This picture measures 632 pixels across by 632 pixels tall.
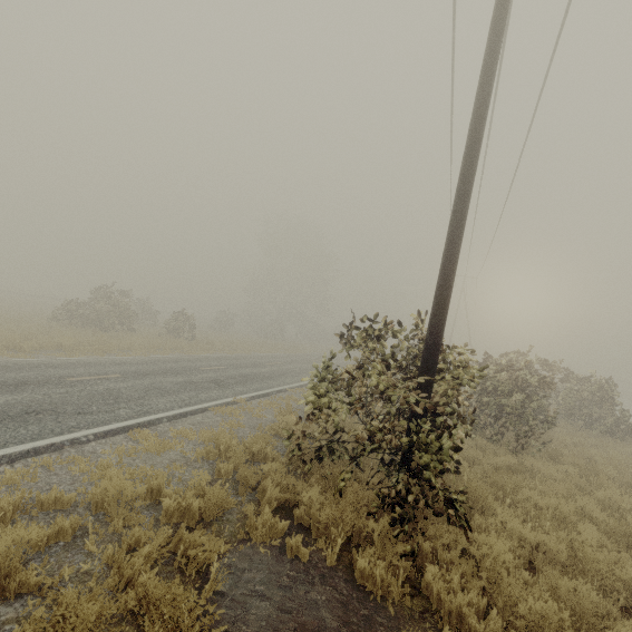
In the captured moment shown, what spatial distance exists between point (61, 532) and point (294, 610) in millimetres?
2916

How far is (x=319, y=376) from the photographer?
6.80 m

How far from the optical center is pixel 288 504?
630 cm

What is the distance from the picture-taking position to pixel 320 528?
5.39m

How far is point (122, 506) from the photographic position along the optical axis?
4.68 m

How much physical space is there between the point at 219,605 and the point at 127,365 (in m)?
12.1

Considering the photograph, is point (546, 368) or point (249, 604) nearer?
point (249, 604)

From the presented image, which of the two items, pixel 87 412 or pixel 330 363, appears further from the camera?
pixel 87 412

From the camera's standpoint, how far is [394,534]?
4.64 m

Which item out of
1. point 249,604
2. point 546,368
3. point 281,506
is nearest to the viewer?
point 249,604

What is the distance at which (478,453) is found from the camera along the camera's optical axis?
9624 millimetres

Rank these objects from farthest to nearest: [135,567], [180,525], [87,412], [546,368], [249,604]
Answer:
[546,368]
[87,412]
[180,525]
[249,604]
[135,567]

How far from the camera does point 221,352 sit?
82.7 ft

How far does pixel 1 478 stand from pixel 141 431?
2507 mm

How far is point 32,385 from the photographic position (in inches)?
368

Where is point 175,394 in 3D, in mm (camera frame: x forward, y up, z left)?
(11060, -2446, 4336)

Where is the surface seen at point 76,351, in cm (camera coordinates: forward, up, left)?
(1608, -164, 1066)

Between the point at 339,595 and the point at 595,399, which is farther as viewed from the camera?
the point at 595,399

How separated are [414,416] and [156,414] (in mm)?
6619

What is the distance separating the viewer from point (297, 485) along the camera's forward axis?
6766mm

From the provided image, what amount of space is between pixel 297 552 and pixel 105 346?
16.0 metres

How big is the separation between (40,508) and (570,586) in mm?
7216
